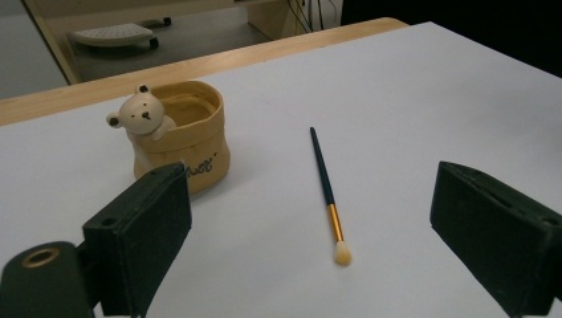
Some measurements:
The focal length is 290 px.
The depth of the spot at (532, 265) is 61 mm.
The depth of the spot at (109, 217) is 62 mm.
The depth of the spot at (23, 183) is 260 mm.
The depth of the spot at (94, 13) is 1140 mm.
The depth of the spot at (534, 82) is 437 mm.
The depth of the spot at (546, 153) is 325 mm.
